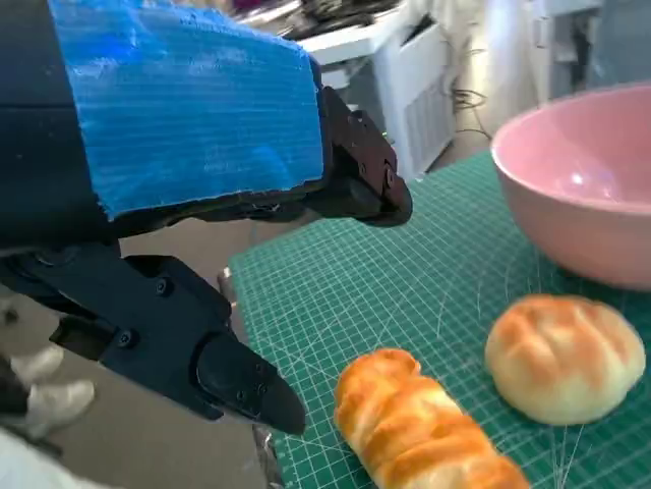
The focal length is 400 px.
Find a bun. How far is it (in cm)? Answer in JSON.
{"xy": [565, 357], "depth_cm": 20.7}
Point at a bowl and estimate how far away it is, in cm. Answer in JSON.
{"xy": [585, 187], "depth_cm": 34.5}
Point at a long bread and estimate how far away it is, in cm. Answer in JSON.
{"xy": [423, 427], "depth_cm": 18.8}
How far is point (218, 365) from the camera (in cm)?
8.8
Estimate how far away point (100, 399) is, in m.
1.315
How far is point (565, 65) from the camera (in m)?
1.127
